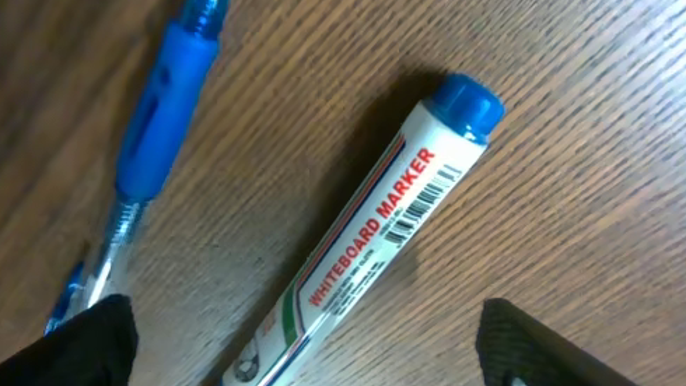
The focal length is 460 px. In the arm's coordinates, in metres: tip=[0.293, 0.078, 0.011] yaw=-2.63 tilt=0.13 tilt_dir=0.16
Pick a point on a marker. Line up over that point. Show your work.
Marker: at (368, 244)
Spot straight below the gripper: (311, 293)
Gap right in the picture ~ 0.012 m
Gap up in the picture ~ 0.014 m
Picture right, in the arm's axes = (cos(yaw), sin(yaw)) = (cos(-2.63), sin(-2.63)) = (-0.872, -0.490)
Picture up, in the arm's axes = (-sin(yaw), cos(yaw)) = (0.490, -0.872)
Move = gap right * picture right + gap up * picture up = 0.012 * (-0.872, -0.490) + 0.014 * (0.490, -0.872) = (-0.004, -0.018) m
Target = tip + move = (0.293, 0.078) + (-0.004, -0.018) = (0.289, 0.060) m
Length of the move = sqrt((-0.004)**2 + (-0.018)**2) = 0.018 m
Lined up already (within 0.02 m)? 0.018 < 0.02, so yes
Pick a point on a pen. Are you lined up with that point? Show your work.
Pen: at (160, 126)
Spot straight below the gripper: (311, 293)
Gap right in the picture ~ -0.032 m
Gap up in the picture ~ 0.036 m
Picture right, in the arm's axes = (cos(yaw), sin(yaw)) = (cos(-2.63), sin(-2.63)) = (-0.872, -0.490)
Picture up, in the arm's axes = (-sin(yaw), cos(yaw)) = (0.490, -0.872)
Move = gap right * picture right + gap up * picture up = -0.032 * (-0.872, -0.490) + 0.036 * (0.490, -0.872) = (0.046, -0.016) m
Target = tip + move = (0.293, 0.078) + (0.046, -0.016) = (0.339, 0.062) m
Length of the move = sqrt(0.046**2 + (-0.016)**2) = 0.049 m
Lined up (within 0.02 m)? 0.049 >= 0.02, so no
